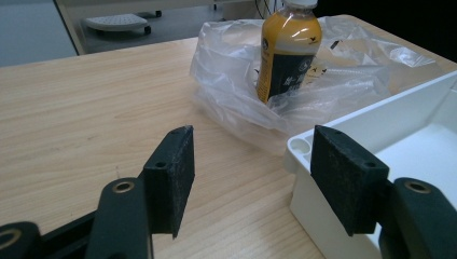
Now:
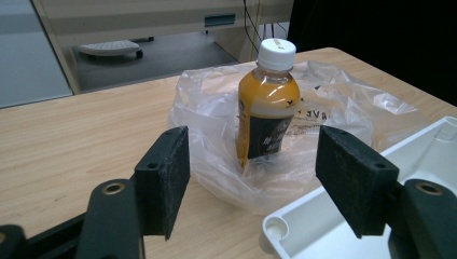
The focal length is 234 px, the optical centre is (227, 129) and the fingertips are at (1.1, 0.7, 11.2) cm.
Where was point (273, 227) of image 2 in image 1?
[296, 148]
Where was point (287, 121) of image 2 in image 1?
[308, 60]
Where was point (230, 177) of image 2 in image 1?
[255, 105]
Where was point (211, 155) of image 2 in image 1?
[237, 88]
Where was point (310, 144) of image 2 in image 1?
[330, 82]
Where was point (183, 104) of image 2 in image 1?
[208, 47]
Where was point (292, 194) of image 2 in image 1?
[314, 121]
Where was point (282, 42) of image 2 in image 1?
out of view
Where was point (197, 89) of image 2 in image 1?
[219, 38]
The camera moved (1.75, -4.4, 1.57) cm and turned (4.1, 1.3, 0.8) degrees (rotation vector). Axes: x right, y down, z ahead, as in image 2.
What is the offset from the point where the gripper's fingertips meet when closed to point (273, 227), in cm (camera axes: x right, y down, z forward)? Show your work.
Match in image 1: (296, 148)
Lens distortion: small
Corrected for the turn = (296, 148) rotated by (-4.1, -1.3, -0.8) degrees = (291, 164)
Disparity in y = 164 - 227 = -63 px
Pixels from centre = 164 - 129 = 35 px
Depth = (focal length * move down - pixels from centre * move ahead) / disparity = (234 * (-4.4) - 35 * 1.57) / (-63) = (-1029.6 - 54.95) / (-63) = -1084.55 / (-63) = 17.2 cm
Right of the camera = (x - centre x) * depth / focal length = (273 - 227) * 17.2 / 234 = 3.4 cm
Down from the camera = (y - centre y) * depth / focal length = (227 - 129) * 17.2 / 234 = 7.2 cm
From the fingertips = (right, down, depth) - fingertips = (3.4, 7.2, 17.2) - (1.1, 0.7, 11.2) = (2.3, 6.5, 6.0) cm
If I closed now, would that point be between the fingertips? no
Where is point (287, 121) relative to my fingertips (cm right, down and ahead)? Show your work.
Match in image 1: (308, 60)
Lens distortion: small
Corrected for the turn = (308, 60) rotated by (-4.1, -1.3, -0.8) degrees = (300, 77)
Disparity in y = 77 - 121 = -44 px
Pixels from centre = 77 - 129 = -52 px
Depth = (focal length * move down - pixels from centre * move ahead) / disparity = (234 * (-4.4) - (-52) * 1.57) / (-44) = (-1029.6 - (-81.64)) / (-44) = -947.96 / (-44) = 21.5 cm
Right of the camera = (x - centre x) * depth / focal length = (287 - 227) * 21.5 / 234 = 5.5 cm
Down from the camera = (y - centre y) * depth / focal length = (121 - 129) * 21.5 / 234 = -0.7 cm
From the fingertips = (right, down, depth) - fingertips = (5.5, -0.7, 21.5) - (1.1, 0.7, 11.2) = (4.4, -1.4, 10.3) cm
If I closed now, would that point be between the fingertips? no
